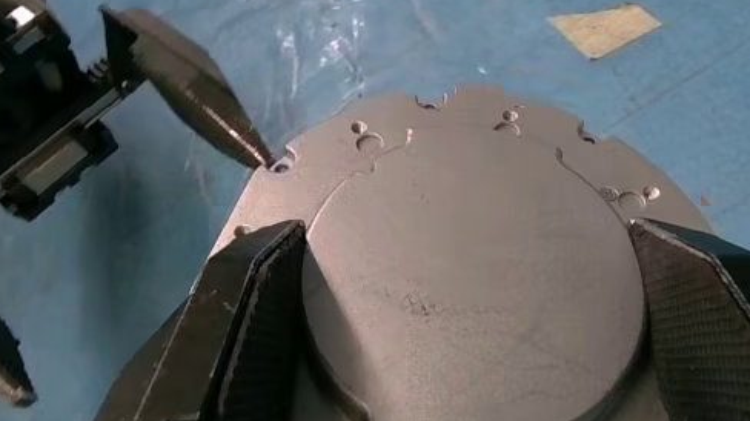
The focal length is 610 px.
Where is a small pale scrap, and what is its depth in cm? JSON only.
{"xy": [601, 31], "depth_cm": 19.9}
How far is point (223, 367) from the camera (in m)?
0.065
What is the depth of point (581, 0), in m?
0.211
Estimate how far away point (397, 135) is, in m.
0.117
